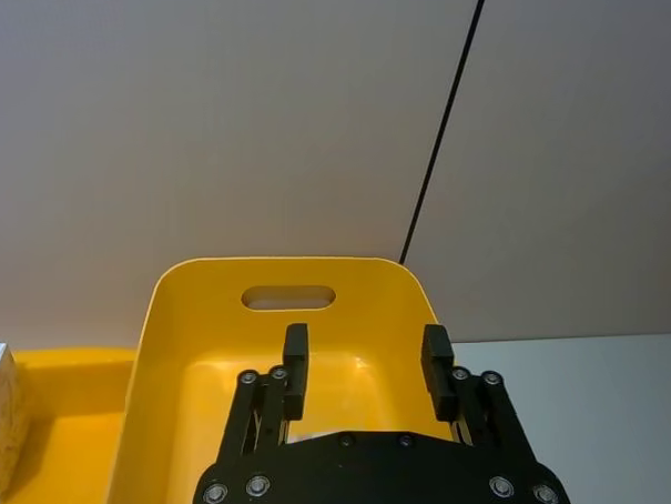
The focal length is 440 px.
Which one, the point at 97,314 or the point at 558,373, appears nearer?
the point at 97,314

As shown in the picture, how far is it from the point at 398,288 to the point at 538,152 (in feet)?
0.495

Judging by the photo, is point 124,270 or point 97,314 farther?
point 97,314

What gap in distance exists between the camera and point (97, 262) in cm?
32.9

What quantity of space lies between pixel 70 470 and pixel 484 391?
0.319 metres

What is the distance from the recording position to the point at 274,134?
0.926ft

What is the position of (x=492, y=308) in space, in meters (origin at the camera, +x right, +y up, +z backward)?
(0.159, -0.057, -0.437)

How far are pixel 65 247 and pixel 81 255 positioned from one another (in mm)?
12

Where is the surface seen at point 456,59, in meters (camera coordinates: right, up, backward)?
(0.074, 0.118, -0.264)

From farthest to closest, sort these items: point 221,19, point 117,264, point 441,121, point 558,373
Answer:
point 558,373 > point 117,264 > point 441,121 > point 221,19

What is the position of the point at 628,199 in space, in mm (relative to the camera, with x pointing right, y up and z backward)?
(244, 44, -357)

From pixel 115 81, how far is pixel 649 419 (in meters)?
0.539

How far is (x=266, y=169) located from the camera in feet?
0.977

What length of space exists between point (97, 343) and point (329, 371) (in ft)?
0.694

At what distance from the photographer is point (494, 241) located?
1.222 feet

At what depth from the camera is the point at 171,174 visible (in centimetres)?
29.1

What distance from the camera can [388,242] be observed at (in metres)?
0.360

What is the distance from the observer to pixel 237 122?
27.3 cm

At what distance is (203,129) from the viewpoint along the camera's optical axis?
273mm

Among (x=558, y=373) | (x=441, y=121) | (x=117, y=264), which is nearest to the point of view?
(x=441, y=121)

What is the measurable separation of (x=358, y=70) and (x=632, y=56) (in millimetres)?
178

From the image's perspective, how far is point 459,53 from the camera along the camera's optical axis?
26.3cm
